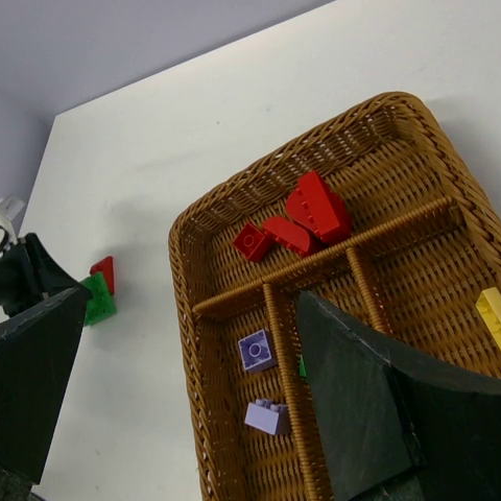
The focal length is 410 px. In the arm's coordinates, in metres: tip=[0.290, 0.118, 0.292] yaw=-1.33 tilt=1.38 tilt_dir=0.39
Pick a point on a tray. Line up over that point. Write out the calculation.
Tray: pixel (430, 244)
Where the gripper would land: (399, 384)
Gap right in the image ≈ 0.051 m
Gap up in the image ≈ 0.111 m
Image right, in the arm's axes = (cos(yaw), sin(yaw)) = (cos(-1.33), sin(-1.33)) = (0.238, -0.971)
Image up, in the arm's axes = (-sin(yaw), cos(yaw)) = (0.971, 0.238)
Move = gap right × image right + gap up × image up = 0.051 × (0.238, -0.971) + 0.111 × (0.971, 0.238) = (0.120, -0.023) m
Goal = tip + move = (0.290, 0.118) + (0.120, -0.023) = (0.410, 0.095) m
Length of the move = √(0.120² + (-0.023)²) = 0.122 m
Already lined up (within 0.02 m)? 0.122 ≥ 0.02, so no
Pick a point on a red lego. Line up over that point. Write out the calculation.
Red lego: pixel (252, 242)
Where the gripper would land: (399, 384)
Gap right in the image ≈ -0.114 m
Gap up in the image ≈ 0.155 m
Image right, in the arm's axes = (cos(yaw), sin(yaw)) = (cos(-1.33), sin(-1.33)) = (0.238, -0.971)
Image up, in the arm's axes = (-sin(yaw), cos(yaw)) = (0.971, 0.238)
Move = gap right × image right + gap up × image up = -0.114 × (0.238, -0.971) + 0.155 × (0.971, 0.238) = (0.123, 0.148) m
Goal = tip + move = (0.290, 0.118) + (0.123, 0.148) = (0.413, 0.266) m
Length of the move = √(0.123² + 0.148²) = 0.192 m
Already lined up (within 0.02 m)? 0.192 ≥ 0.02, so no
